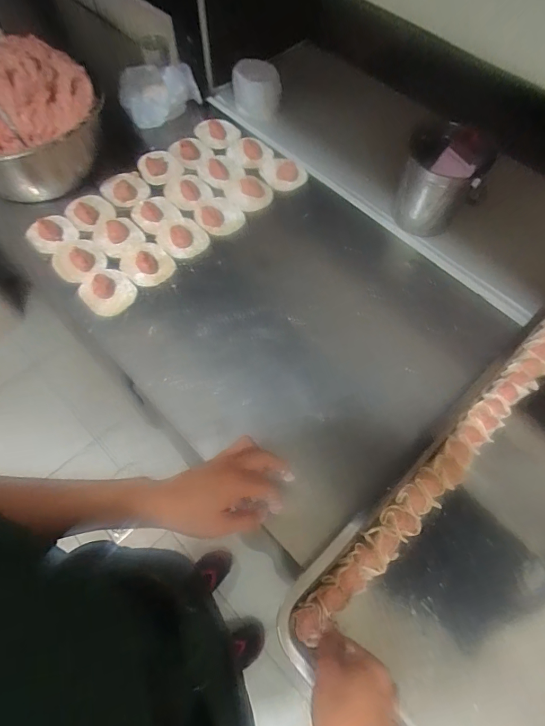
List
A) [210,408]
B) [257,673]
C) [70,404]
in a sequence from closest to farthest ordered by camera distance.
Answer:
[210,408], [257,673], [70,404]

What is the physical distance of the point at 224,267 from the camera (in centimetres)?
65.9

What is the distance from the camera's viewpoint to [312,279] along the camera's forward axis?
63.9cm

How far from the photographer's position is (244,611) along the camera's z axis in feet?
3.678

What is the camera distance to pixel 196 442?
52.8 centimetres

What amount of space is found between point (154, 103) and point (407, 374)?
66.5cm

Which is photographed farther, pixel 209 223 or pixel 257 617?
pixel 257 617

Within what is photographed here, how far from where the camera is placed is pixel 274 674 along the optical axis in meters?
1.078

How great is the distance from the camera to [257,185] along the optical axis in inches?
28.55

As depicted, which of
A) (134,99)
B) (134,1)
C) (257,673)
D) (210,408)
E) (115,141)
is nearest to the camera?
(210,408)

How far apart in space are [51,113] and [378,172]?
2.218 feet

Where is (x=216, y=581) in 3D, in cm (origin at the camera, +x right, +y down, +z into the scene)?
(-16.0, 62.8, 114.9)

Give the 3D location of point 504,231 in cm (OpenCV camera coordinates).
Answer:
(46.7, -26.5, 79.6)

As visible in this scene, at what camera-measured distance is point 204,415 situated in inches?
21.46

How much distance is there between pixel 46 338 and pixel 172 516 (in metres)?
1.389

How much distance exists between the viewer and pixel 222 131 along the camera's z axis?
785 millimetres

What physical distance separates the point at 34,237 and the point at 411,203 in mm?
622

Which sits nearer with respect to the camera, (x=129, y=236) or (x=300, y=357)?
(x=300, y=357)

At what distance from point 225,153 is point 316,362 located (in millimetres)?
447

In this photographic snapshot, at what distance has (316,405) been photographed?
55.2 centimetres

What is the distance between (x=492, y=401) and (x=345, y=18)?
68.8 cm

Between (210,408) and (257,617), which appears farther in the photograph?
(257,617)

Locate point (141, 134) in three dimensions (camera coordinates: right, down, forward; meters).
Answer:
(-0.263, -0.462, 0.817)
